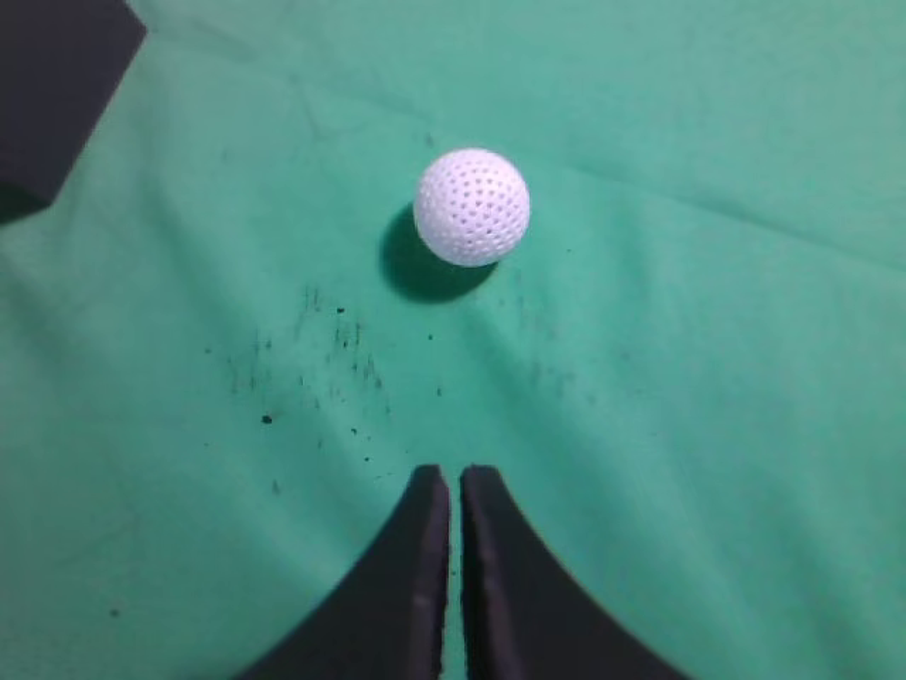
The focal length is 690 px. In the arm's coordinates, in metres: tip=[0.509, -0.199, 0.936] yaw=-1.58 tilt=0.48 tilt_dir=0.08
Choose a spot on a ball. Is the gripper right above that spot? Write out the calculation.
Ball: pixel (470, 206)
Spot straight below the gripper: (459, 401)
Error right in the picture ≈ 0.005 m
Error up in the picture ≈ 0.068 m
Picture right, in the arm's axes = (cos(yaw), sin(yaw)) = (cos(-1.58), sin(-1.58)) = (-0.009, -1.000)
Picture up, in the arm's axes = (-sin(yaw), cos(yaw)) = (1.000, -0.009)
Move = error right × picture right + error up × picture up = 0.005 × (-0.009, -1.000) + 0.068 × (1.000, -0.009) = (0.068, -0.006) m
Goal = tip + move = (0.509, -0.199) + (0.068, -0.006) = (0.577, -0.205) m
Length of the move = √(0.068² + (-0.006)²) = 0.068 m
Lined up (within 0.02 m)? 0.068 ≥ 0.02, so no
